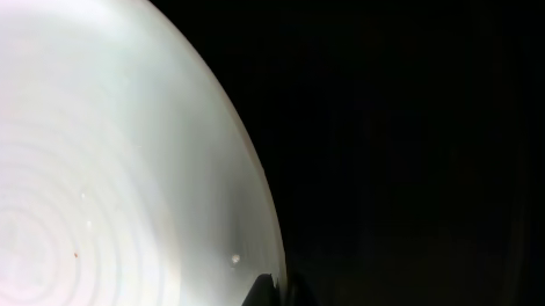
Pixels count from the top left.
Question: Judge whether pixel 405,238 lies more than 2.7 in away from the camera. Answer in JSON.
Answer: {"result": true}

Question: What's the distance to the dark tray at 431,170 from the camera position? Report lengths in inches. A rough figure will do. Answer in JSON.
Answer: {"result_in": 5}

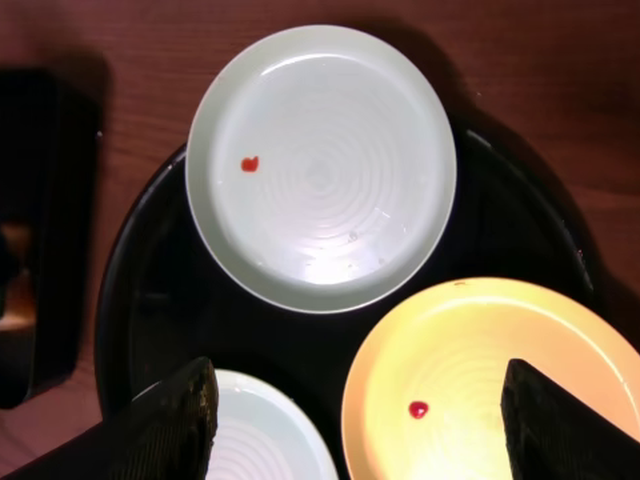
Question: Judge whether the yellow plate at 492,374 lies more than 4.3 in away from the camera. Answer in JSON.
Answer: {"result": true}

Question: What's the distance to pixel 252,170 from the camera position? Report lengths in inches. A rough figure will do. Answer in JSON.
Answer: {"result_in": 12}

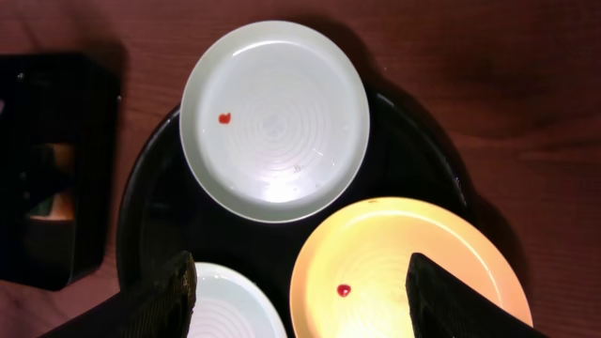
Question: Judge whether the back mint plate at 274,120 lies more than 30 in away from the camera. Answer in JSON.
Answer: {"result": false}

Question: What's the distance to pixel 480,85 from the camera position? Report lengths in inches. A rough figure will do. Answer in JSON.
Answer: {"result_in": 11}

